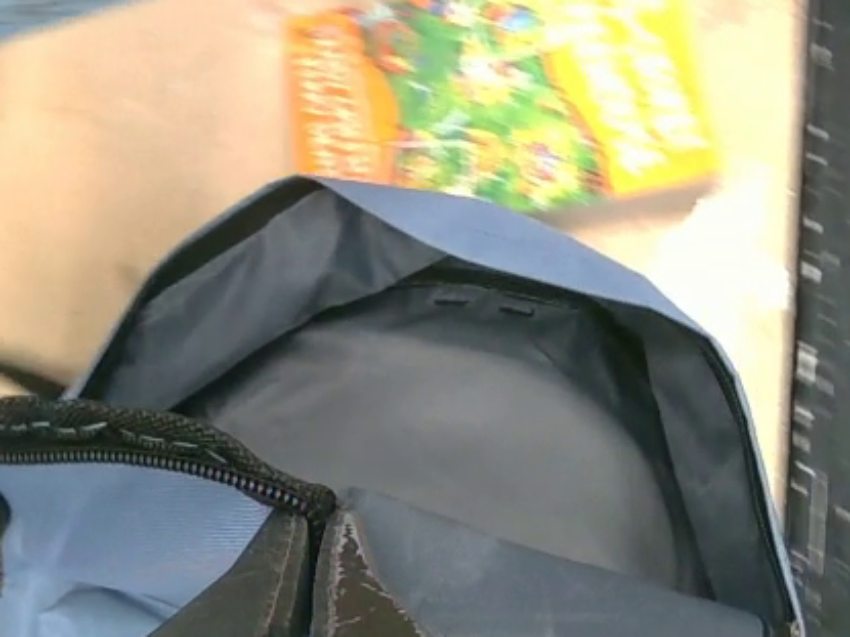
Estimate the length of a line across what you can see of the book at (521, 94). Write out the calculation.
Real span ≈ 19.6 cm
Endpoints: (293, 135), (692, 64)
Span in the image = √((692 − 293)² + (135 − 64)²) = 405 px
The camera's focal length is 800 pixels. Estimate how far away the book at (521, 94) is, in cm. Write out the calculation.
Distance from the camera = focal length × real span ÷ span in the image = 800 × 19.6 ÷ 405 = 38.7 cm
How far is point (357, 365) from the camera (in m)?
0.344
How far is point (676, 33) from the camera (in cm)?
38.2
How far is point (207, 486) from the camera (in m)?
0.132
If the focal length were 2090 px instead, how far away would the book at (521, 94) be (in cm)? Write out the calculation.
Distance from the camera = focal length × real span ÷ span in the image = 2090 × 19.6 ÷ 405 = 101.1 cm
